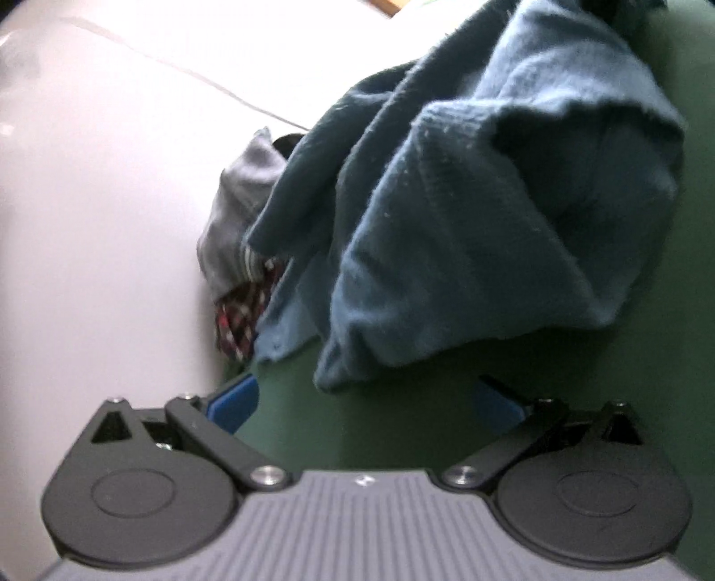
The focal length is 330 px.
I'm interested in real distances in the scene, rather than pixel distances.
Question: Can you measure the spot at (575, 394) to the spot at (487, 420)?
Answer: approx. 0.035 meters

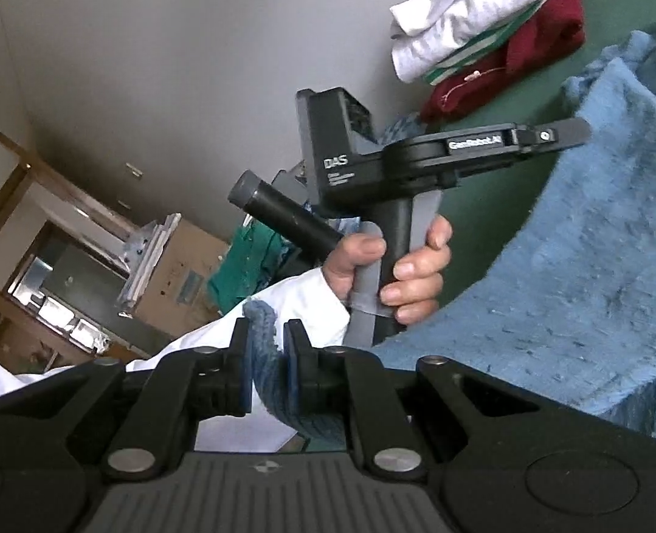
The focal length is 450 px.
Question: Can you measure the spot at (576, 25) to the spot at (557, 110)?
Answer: approx. 0.104 meters

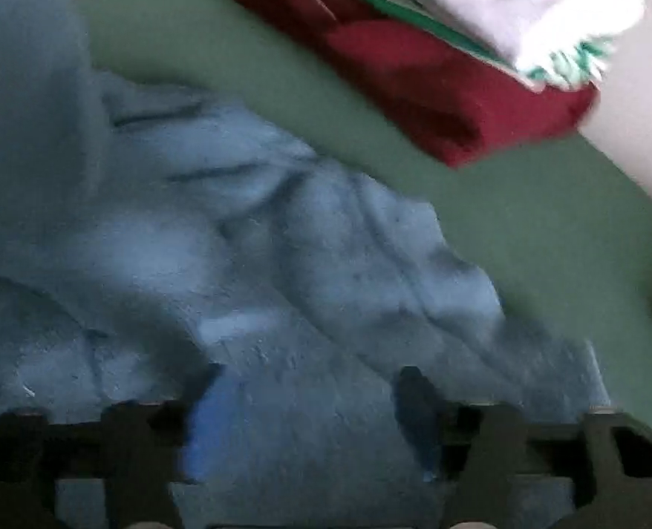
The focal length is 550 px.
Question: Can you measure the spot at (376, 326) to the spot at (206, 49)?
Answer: approx. 0.219 meters

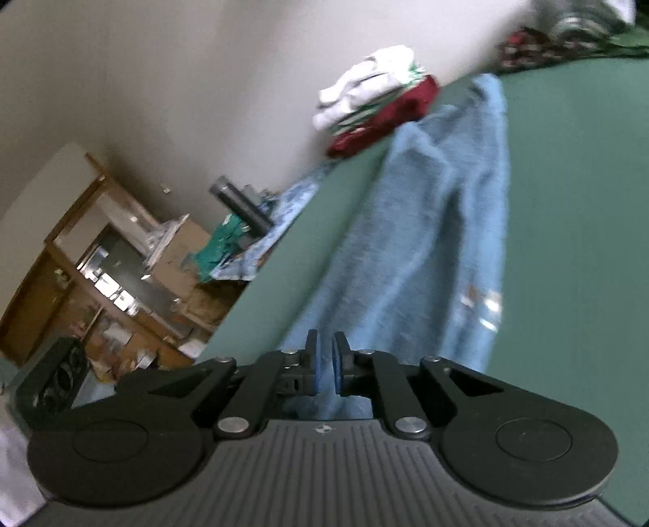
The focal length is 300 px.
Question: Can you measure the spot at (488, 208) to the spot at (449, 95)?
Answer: approx. 0.419 meters

